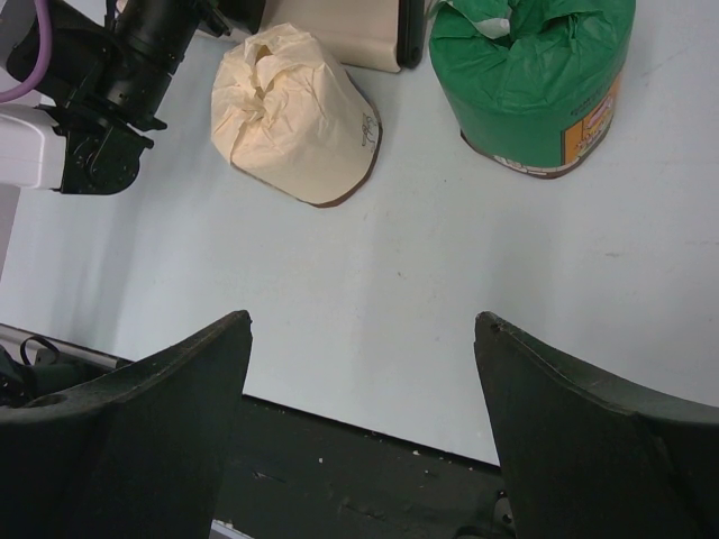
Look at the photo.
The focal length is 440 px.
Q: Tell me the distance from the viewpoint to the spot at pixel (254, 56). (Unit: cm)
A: approx. 32.2 cm
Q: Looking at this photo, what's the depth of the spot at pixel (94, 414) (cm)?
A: approx. 6.6 cm
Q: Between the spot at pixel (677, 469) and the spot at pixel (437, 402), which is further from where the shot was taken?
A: the spot at pixel (437, 402)
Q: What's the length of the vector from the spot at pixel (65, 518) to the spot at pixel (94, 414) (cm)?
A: approx. 1.4 cm
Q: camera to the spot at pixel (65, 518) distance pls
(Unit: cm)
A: approx. 6.2 cm
